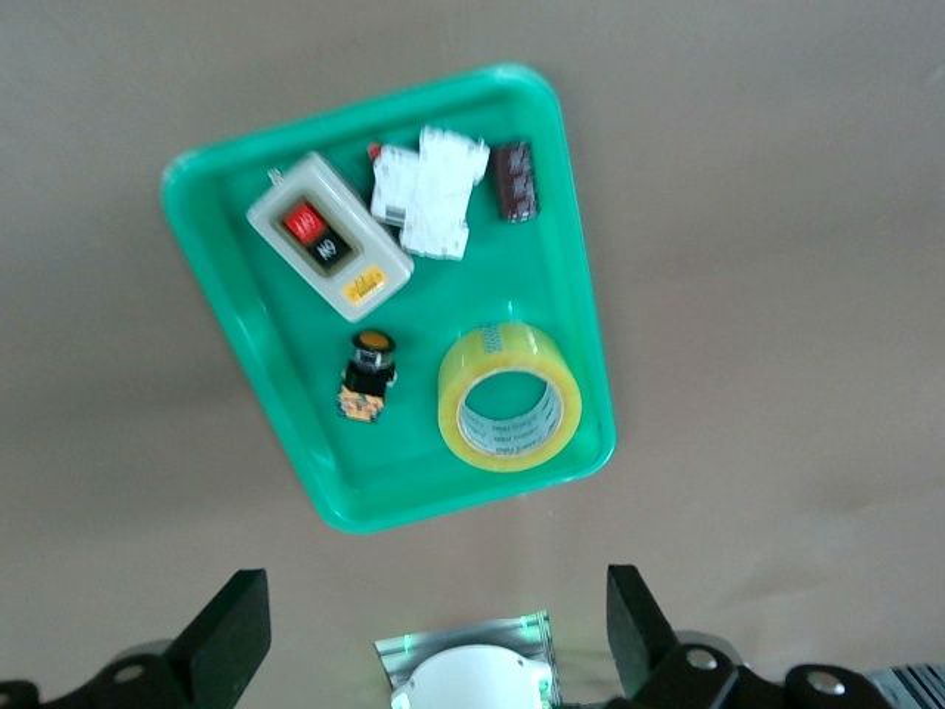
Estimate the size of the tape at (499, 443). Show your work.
Physical size ≈ 12.0 cm
Edges: (510, 322), (510, 471)
Size in pixels = 471 - 322 = 149 px
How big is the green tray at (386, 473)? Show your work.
Physical size ≈ 32.8 cm
Edges: (348, 108), (458, 508)
Size in pixels = √((458 - 348)² + (508 - 108)²) = 415 px
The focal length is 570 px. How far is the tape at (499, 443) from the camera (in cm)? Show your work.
Distance from the camera = focal length × physical size / size in pixels = 570 × 12.0 / 149 = 45.9 cm
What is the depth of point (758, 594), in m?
0.646
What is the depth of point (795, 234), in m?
0.443
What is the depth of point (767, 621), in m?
0.670
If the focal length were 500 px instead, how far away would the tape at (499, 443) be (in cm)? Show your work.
Distance from the camera = focal length × physical size / size in pixels = 500 × 12.0 / 149 = 40.3 cm
